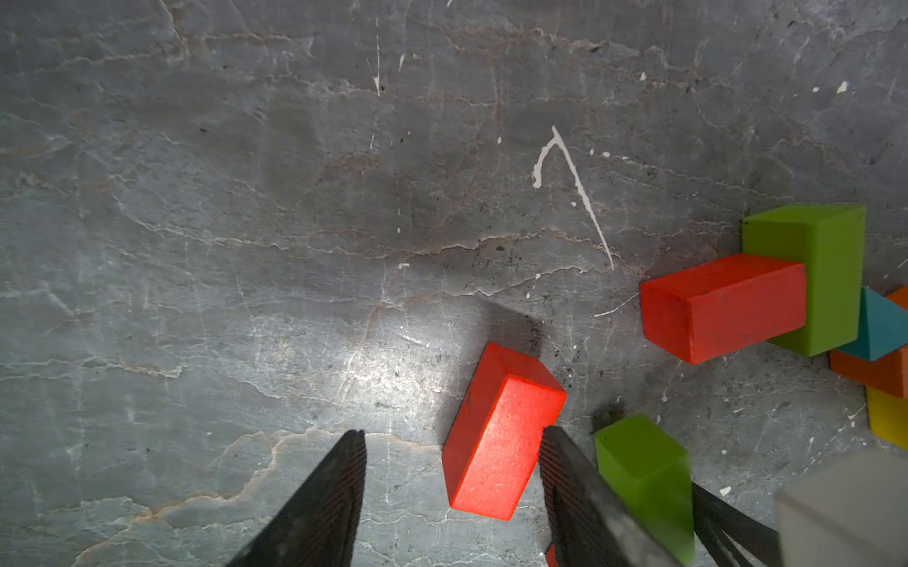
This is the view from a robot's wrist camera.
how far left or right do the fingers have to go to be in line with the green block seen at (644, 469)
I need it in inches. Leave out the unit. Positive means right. 3.3
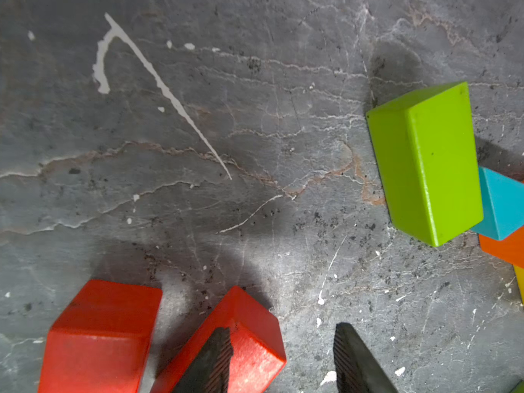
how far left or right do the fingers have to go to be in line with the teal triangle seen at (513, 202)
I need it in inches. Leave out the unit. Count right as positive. 4.3
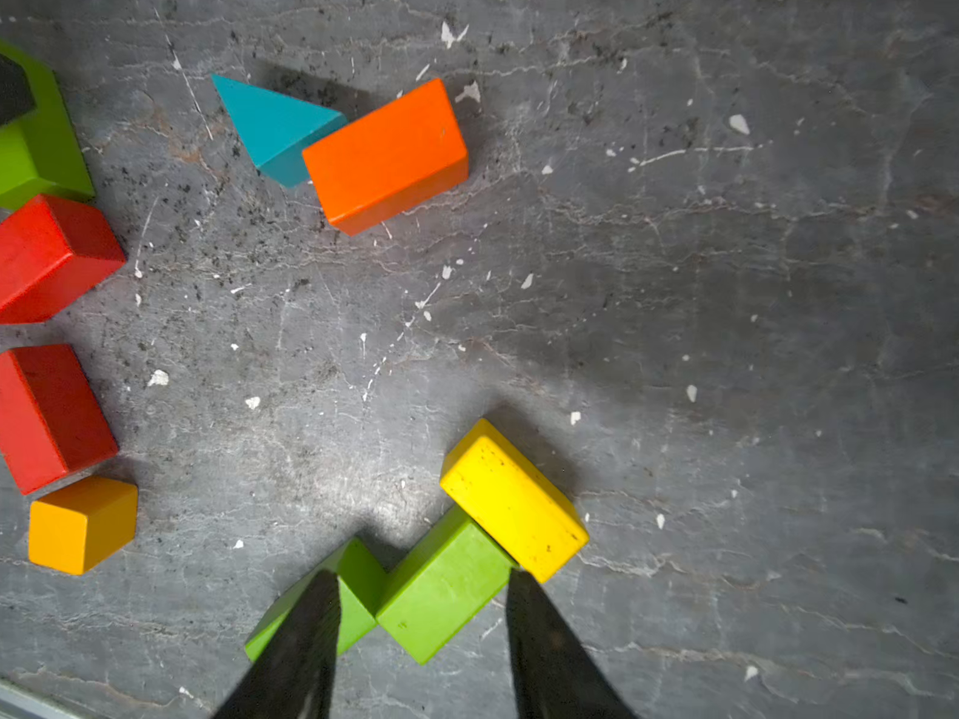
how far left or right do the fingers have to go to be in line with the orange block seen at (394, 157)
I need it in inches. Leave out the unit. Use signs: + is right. -0.6
